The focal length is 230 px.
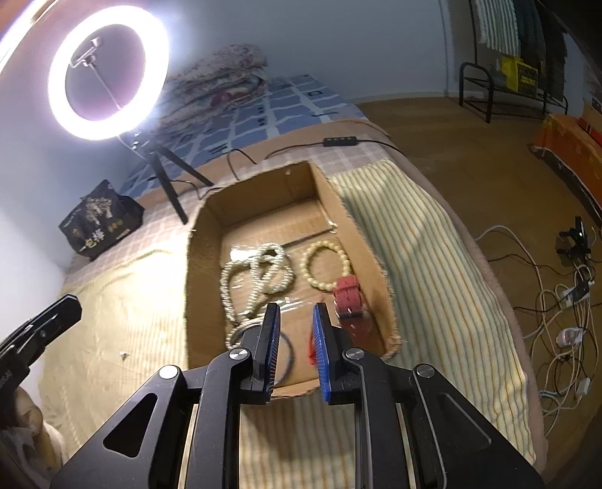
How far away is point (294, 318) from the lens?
0.23 metres

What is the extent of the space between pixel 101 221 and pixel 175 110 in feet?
2.51

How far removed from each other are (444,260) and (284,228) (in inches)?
8.09

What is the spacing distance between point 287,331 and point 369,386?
0.17m

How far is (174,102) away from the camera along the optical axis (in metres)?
0.83

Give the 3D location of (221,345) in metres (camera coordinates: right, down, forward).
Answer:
(-0.078, 0.099, 0.218)

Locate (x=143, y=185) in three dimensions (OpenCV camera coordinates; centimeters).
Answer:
(-53.7, -22.7, 66.2)

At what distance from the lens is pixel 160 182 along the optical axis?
14.72 inches

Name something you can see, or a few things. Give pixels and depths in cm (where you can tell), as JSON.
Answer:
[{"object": "thin dark bangle", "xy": [291, 354]}, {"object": "long pearl necklace", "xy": [260, 278]}, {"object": "red strap", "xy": [348, 297]}, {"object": "shallow cardboard box", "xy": [196, 263], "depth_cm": 25.0}, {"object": "cream bead bracelet", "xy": [326, 267]}]

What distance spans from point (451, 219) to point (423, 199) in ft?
0.17

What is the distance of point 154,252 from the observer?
14.41 inches

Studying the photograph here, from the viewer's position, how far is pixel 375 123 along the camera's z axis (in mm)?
1156

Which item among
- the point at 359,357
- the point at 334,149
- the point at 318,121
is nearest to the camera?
the point at 359,357

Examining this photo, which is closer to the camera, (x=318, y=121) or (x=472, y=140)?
(x=318, y=121)

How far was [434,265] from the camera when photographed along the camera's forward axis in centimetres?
22.2

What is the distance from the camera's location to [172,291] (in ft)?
0.99

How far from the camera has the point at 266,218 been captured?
330 millimetres

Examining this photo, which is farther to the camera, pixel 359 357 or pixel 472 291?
pixel 472 291
